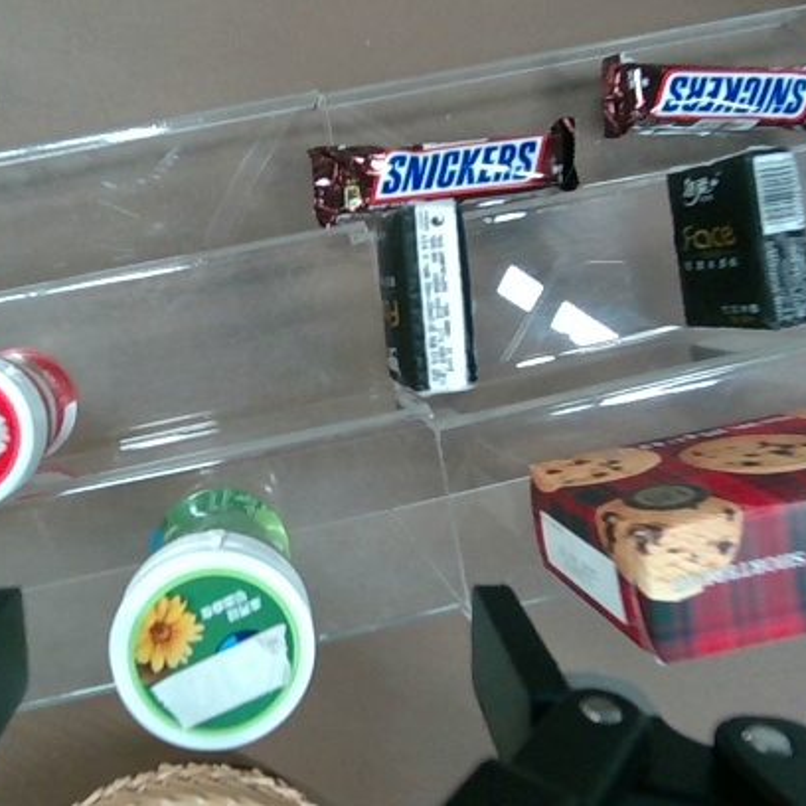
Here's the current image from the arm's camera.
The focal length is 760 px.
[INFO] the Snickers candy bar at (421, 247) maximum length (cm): 7.4
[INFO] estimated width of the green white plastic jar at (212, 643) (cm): 5.4
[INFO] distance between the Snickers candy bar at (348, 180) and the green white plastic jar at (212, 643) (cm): 26.2
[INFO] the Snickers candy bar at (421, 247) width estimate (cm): 3.5
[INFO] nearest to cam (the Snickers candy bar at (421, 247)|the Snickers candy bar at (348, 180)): Snickers candy bar at (421, 247)
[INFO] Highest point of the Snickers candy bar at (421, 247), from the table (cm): 14.4
